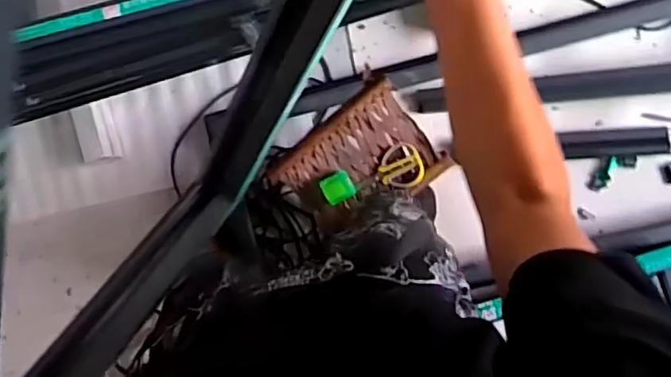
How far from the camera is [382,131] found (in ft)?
4.072

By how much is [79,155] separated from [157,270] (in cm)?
91.9

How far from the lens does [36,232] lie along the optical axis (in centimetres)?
151.0

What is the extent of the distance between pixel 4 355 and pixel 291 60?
1.277 m

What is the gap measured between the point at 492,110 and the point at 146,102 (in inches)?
49.58

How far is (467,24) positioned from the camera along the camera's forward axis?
1.630 ft

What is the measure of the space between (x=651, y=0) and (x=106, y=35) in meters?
1.235

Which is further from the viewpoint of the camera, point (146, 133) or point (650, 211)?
point (146, 133)

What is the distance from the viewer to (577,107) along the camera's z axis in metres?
1.458

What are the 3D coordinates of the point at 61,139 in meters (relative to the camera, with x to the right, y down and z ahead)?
(-0.750, -0.134, 1.622)

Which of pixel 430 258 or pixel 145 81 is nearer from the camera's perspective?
pixel 430 258

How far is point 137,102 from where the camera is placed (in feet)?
5.131

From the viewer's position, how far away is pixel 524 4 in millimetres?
1458

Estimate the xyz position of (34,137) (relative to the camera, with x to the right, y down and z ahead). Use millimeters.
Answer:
(-799, -134, 1573)

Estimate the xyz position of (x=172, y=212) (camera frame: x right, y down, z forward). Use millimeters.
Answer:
(-221, 33, 804)

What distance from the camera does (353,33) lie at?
1.509 m

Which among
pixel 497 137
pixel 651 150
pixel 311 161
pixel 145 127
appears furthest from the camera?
pixel 145 127

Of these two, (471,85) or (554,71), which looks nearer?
(471,85)

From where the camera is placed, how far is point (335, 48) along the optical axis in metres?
1.510

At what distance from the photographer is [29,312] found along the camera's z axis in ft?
4.945

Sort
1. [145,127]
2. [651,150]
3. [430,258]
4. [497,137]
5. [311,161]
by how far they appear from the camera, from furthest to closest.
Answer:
[145,127] > [651,150] > [311,161] > [430,258] > [497,137]

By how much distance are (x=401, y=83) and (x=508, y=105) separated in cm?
75.8

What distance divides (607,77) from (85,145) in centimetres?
133.5
